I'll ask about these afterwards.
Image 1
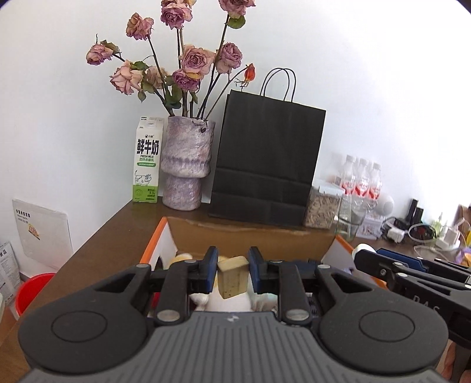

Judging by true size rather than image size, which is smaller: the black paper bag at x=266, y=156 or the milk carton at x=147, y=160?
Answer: The milk carton
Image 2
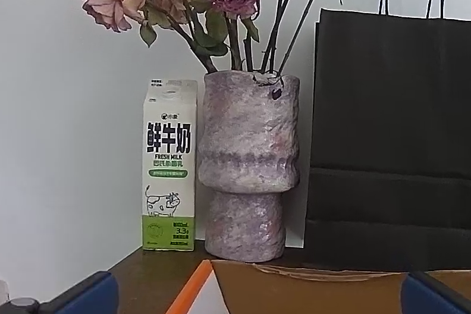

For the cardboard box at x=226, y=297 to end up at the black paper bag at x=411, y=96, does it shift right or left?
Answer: Right
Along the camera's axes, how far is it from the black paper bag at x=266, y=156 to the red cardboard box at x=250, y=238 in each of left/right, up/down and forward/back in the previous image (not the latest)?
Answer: 0.053 m left / 0.175 m down / 0.159 m back
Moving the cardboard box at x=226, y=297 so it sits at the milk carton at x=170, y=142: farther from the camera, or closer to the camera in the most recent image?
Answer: Farther
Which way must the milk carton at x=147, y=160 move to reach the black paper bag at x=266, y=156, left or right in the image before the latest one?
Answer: Right
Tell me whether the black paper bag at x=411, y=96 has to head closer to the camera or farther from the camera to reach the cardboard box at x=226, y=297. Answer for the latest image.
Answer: Closer
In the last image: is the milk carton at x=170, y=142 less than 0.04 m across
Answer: No
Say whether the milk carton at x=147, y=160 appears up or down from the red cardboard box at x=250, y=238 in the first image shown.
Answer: Up
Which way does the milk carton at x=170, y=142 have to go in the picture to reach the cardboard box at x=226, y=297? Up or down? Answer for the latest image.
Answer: Down
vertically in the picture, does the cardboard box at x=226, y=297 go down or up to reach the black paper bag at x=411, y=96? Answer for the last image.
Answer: Up
